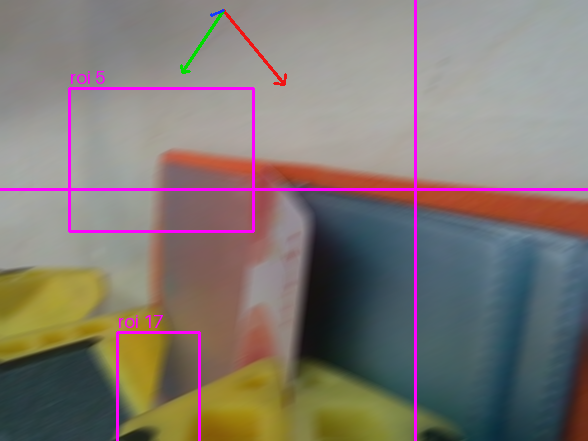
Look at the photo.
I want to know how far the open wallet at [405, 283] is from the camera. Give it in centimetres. The camera is 8.3 centimetres from the open wallet at [405, 283].
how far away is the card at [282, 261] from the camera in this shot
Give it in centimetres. Somewhere near 9.2 centimetres.
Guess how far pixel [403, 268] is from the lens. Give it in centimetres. Close to 8.4 centimetres.
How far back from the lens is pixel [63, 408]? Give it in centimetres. I'd say 12.1 centimetres.
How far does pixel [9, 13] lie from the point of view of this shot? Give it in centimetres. It's about 37.7 centimetres away.
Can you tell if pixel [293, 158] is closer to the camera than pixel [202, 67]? Yep
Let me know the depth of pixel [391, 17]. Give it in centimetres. Around 9.6 centimetres.
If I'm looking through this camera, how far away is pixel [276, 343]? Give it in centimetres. Depth: 9.3 centimetres.
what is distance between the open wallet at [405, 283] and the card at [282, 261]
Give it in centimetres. It comes to 2.6 centimetres.
